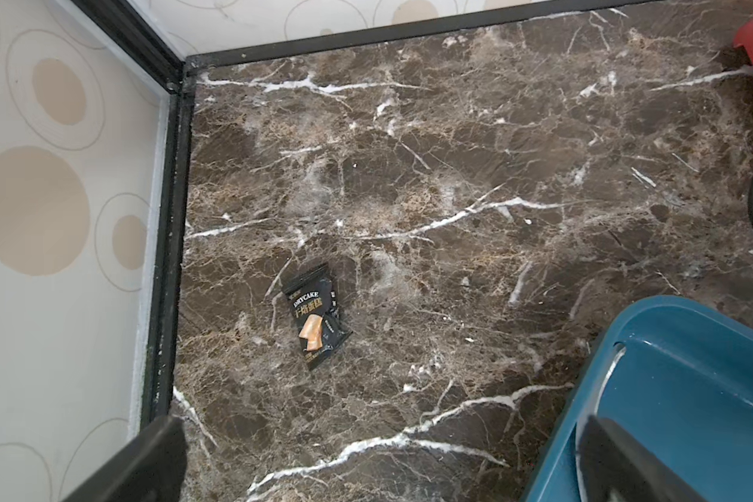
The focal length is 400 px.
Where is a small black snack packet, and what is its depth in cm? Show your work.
Pixel: (311, 294)
Edges: (302, 273), (330, 355)
Span in pixels = sqrt((330 - 302)^2 + (355 - 273)^2) = 87 px
Physical span: about 7.7 cm
Distance from the camera = focal length * physical span / span in pixels = 400 * 7.7 / 87 = 35.4 cm
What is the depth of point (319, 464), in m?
0.353
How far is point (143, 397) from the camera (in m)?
0.432
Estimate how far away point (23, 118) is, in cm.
34.3
